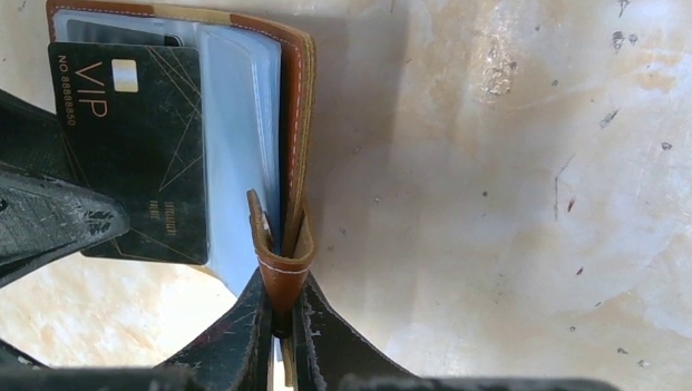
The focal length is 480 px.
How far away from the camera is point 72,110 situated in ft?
0.53

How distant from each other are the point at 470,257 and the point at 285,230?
0.188 feet

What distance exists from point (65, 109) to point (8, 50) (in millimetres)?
94

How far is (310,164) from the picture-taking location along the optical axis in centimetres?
16.2

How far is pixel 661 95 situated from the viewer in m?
0.12

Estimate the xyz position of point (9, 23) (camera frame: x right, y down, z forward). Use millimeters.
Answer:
(-157, -81, 211)

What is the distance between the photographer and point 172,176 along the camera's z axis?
0.17 metres

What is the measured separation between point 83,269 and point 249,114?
0.17 meters

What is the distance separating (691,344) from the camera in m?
0.13

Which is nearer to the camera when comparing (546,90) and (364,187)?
(546,90)

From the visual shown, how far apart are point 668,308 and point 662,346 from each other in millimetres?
12

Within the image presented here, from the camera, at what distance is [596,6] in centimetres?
11.5

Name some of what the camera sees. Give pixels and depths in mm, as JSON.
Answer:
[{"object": "holder", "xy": [300, 104], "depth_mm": 127}, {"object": "card", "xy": [133, 159], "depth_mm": 168}]

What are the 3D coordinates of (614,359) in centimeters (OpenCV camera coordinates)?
(7.3, 4.5, 13.8)

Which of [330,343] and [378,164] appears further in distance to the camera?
[378,164]

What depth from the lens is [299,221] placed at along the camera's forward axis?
128 mm

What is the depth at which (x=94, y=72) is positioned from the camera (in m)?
0.16

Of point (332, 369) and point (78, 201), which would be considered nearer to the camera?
point (332, 369)
